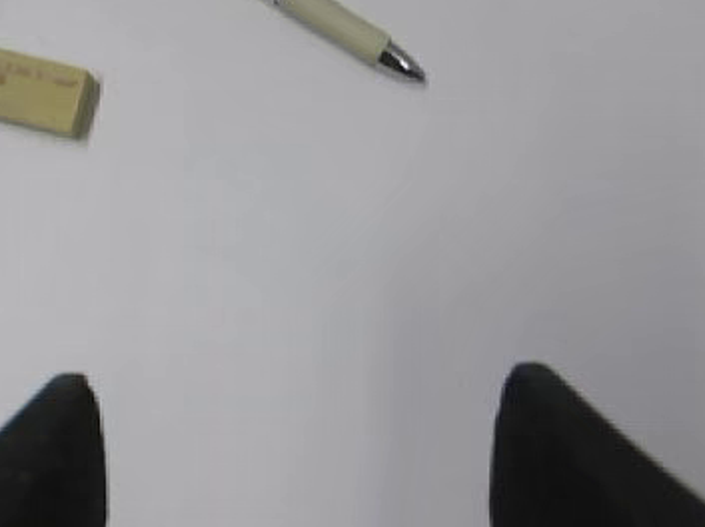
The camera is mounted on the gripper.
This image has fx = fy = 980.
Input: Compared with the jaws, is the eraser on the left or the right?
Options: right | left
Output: left
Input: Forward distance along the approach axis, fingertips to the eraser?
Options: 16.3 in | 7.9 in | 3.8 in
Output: 7.9 in
